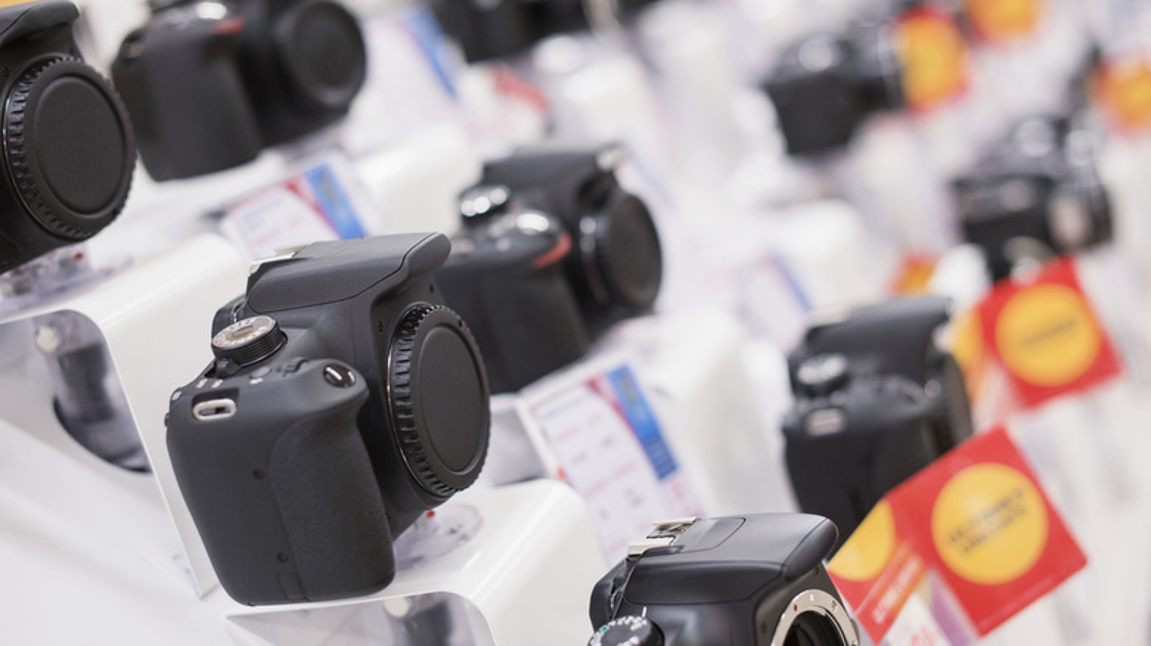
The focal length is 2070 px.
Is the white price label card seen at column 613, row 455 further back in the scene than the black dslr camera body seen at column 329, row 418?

yes

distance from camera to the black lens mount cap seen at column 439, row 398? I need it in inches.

27.3 in, roughly.

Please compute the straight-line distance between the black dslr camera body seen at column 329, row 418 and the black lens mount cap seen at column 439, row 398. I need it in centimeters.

That's roughly 5.7 cm.

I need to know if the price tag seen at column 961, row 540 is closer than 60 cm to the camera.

no

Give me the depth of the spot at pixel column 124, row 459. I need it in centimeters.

Estimated at 76.9 cm.

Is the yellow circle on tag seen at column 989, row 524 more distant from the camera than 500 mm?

yes

